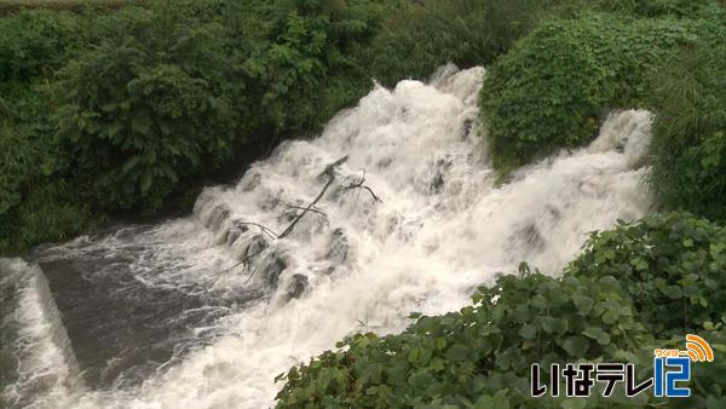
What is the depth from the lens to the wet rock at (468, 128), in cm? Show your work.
Edges: (469, 118), (463, 139)
Actual span across the line of sight ≈ 33.5 cm
Span in pixels = √((469 - 463)² + (139 - 118)²) = 22 px
Focal length ≈ 650 px
Distance from the camera = focal length × actual span / span in pixels = 650 × 33.5 / 22 = 989.8 cm
